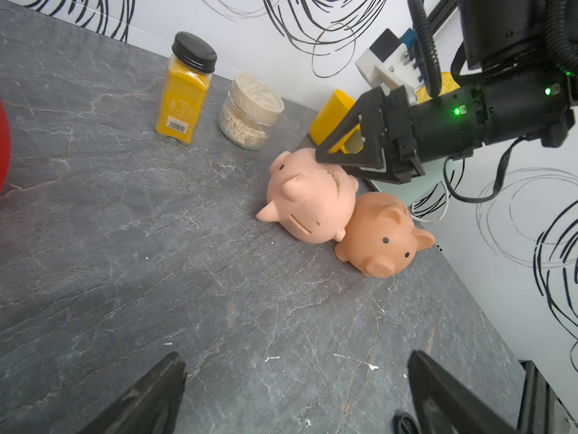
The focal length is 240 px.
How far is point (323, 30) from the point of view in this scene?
1.771ft

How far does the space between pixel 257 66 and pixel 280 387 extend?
1.815ft

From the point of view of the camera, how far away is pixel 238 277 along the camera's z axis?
0.839 ft

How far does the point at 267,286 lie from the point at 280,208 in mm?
85

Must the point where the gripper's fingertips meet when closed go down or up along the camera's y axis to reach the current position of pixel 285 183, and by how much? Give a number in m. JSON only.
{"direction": "up", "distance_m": 0.085}

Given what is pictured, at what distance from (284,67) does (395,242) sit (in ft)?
1.517

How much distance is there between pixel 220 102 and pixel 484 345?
0.643 meters

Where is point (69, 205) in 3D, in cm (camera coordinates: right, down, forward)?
(-18.5, -0.9, 20.9)

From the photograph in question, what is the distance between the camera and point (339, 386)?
0.247 meters

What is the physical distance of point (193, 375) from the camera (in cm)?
18.8

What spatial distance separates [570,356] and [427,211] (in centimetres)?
37.8

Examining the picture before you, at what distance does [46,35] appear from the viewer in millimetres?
300

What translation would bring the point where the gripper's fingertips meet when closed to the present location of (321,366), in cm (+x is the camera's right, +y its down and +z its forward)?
(3.1, 9.4, 15.4)

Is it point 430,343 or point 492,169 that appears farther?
point 492,169

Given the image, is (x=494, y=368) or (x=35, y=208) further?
(x=494, y=368)

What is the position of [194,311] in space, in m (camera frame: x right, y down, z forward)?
(-0.082, 0.078, 0.215)

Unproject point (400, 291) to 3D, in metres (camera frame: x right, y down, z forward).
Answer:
(0.187, 0.117, 0.399)

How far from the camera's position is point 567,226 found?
46.8 centimetres

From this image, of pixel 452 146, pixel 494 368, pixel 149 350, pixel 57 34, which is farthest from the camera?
pixel 494 368

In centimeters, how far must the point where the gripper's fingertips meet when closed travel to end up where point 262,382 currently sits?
14.6

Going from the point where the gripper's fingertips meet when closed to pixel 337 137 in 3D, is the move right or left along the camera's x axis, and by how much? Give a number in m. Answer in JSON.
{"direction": "right", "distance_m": 0.048}

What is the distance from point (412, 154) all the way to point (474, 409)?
19.1cm

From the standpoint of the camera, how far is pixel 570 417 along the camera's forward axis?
473 mm

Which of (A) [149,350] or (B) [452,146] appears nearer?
(A) [149,350]

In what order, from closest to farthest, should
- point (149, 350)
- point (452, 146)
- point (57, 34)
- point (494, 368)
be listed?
1. point (149, 350)
2. point (452, 146)
3. point (57, 34)
4. point (494, 368)

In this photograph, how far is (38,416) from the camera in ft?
0.460

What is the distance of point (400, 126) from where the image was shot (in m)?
0.218
